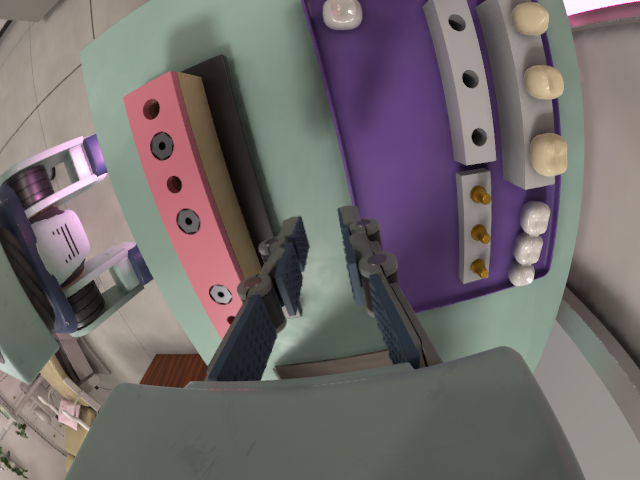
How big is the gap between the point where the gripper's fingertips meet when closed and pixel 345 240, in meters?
0.036

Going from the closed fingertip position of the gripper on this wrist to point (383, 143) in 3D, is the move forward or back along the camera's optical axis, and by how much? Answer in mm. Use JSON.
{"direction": "forward", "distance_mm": 59}

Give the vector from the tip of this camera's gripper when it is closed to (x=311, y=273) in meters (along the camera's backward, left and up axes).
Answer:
(-0.123, 0.011, -0.035)

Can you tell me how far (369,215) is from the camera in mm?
259

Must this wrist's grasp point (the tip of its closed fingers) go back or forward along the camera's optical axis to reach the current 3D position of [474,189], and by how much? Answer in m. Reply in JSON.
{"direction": "forward", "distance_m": 0.055}

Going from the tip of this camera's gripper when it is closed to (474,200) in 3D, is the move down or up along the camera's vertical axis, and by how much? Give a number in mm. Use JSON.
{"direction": "up", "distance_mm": 37}

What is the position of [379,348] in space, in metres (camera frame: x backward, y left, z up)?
(-0.340, -0.078, -0.142)

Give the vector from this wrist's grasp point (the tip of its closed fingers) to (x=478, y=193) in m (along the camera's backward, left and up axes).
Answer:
(-0.049, -0.141, 0.042)

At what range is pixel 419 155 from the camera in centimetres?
23.2

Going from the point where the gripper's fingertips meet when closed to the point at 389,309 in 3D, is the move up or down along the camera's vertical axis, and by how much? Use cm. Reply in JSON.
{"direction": "down", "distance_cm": 2.1}

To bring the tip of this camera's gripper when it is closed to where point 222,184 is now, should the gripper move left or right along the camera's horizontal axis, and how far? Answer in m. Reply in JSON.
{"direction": "left", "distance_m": 0.083}

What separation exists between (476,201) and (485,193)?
0.018m

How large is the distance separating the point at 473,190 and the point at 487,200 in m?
0.018

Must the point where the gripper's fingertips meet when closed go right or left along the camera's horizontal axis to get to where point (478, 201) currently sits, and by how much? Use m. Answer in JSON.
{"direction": "right", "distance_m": 0.142}

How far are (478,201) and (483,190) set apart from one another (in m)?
0.011

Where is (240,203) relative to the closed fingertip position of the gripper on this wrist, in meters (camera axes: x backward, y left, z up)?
(-0.076, 0.074, 0.034)

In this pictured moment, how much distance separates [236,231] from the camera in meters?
0.231

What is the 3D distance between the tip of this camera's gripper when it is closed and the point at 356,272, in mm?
56

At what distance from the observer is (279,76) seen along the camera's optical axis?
21.0cm

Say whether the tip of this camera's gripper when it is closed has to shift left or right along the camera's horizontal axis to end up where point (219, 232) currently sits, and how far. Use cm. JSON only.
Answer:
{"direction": "left", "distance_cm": 7.8}
